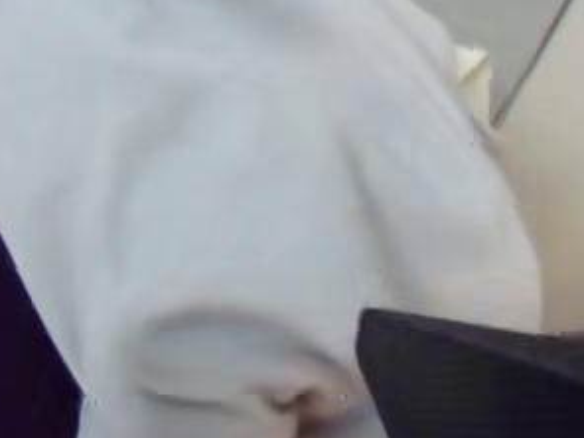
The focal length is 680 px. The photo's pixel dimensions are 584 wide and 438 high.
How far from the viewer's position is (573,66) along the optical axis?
0.690 m

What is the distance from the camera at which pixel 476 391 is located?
0.081 metres

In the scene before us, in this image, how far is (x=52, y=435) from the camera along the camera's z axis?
17.3 centimetres

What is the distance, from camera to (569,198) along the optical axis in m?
0.905

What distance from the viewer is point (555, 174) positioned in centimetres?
84.9

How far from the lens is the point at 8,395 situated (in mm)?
174

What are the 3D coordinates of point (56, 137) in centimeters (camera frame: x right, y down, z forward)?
(-5.4, -1.9, 14.8)

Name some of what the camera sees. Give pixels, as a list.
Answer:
- grey cloth [178, 137]

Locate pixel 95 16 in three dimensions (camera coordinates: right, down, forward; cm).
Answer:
(-4.7, -4.9, 15.3)

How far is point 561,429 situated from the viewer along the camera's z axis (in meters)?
0.065

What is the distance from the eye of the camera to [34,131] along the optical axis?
14.8 centimetres
